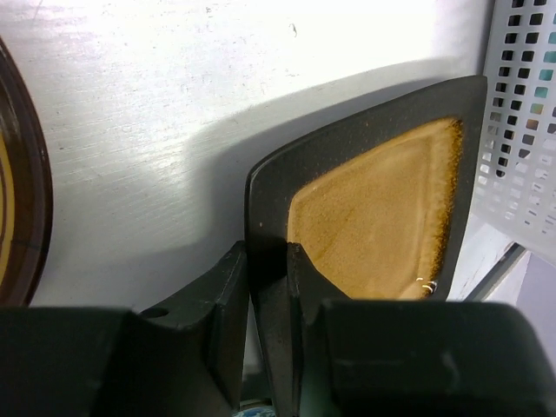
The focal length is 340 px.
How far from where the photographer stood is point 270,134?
0.144 meters

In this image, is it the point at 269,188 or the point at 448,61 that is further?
the point at 448,61

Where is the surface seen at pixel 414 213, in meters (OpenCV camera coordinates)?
(0.093, 0.000, 0.235)

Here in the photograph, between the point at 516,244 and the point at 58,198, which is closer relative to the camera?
the point at 58,198

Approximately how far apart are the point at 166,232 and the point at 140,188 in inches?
0.79

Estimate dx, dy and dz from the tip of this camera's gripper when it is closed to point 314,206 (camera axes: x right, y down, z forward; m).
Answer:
(0.022, -0.020, 0.015)

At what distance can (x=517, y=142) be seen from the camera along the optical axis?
240mm

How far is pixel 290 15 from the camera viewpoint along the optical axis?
131 mm

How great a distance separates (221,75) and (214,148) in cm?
2.6

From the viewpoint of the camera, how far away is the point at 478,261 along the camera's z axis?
1.376ft

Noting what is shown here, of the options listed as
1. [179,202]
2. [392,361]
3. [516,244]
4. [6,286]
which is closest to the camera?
[392,361]

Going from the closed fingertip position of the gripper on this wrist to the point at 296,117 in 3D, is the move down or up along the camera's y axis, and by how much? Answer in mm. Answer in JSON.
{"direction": "up", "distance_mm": 59}

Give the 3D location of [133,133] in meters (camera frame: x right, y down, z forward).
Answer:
(-0.047, -0.025, 0.107)

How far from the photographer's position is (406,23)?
7.04 inches

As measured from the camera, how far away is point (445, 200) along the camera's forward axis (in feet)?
0.801

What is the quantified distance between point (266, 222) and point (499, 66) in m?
0.218

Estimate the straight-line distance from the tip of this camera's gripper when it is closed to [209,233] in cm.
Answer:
2.7

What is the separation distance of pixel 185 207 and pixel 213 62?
5.3 cm

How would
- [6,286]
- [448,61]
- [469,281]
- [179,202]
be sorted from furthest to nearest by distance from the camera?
[469,281] > [448,61] > [179,202] > [6,286]

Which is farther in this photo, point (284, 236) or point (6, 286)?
point (284, 236)

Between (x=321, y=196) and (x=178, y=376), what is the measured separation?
0.417 feet

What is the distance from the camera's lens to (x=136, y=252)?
121 mm

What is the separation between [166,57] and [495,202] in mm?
268

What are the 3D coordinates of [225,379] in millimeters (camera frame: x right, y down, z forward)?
(-10, 31, 63)

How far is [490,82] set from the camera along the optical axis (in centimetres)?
24.6

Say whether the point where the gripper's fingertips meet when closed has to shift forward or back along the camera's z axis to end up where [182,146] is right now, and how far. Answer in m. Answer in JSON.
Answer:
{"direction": "back", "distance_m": 0.030}

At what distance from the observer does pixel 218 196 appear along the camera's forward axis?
0.136 m
